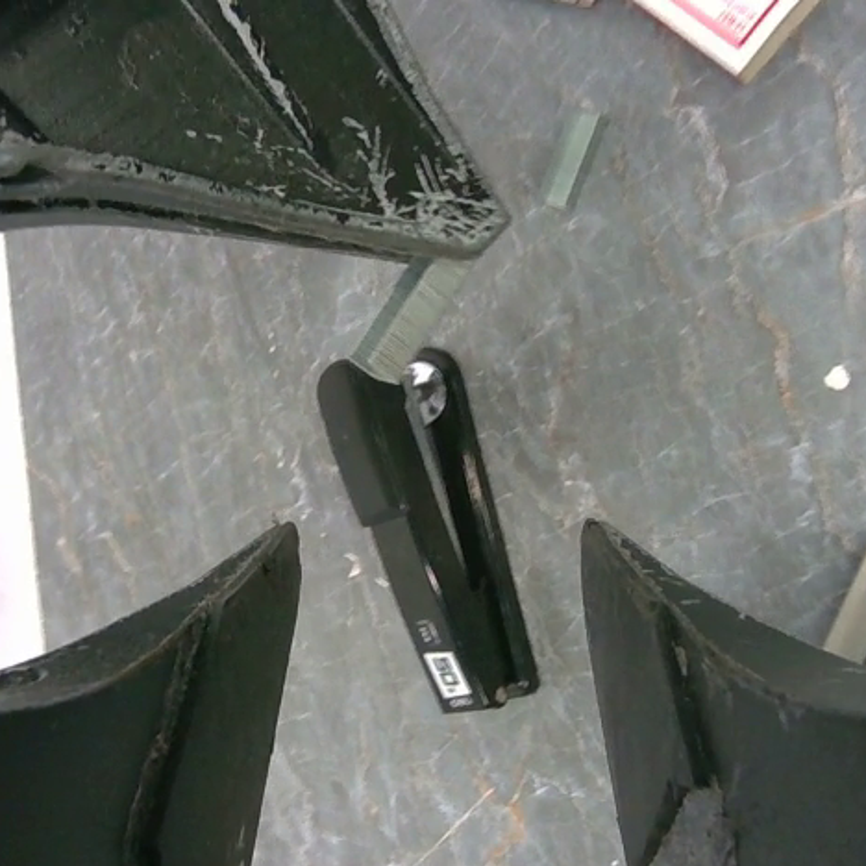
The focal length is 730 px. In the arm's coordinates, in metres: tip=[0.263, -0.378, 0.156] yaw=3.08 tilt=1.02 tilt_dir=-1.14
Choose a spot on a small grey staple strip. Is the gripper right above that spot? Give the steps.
Small grey staple strip: pixel (583, 128)
Where the gripper would land: (683, 492)
Gap right in the image ~ -0.037 m
Gap up in the image ~ 0.138 m
Image right, in the arm's axes = (cos(yaw), sin(yaw)) = (cos(3.08), sin(3.08)) = (-0.998, 0.062)
Image up, in the arm's axes = (-sin(yaw), cos(yaw)) = (-0.062, -0.998)
Move = gap right * image right + gap up * image up = -0.037 * (-0.998, 0.062) + 0.138 * (-0.062, -0.998) = (0.028, -0.140) m
New position = tip + move = (0.263, -0.378) + (0.028, -0.140) = (0.291, -0.518) m
Distance to move = sqrt(0.028**2 + (-0.140)**2) = 0.143 m
Lined up (within 0.02 m)? 0.143 >= 0.02, so no
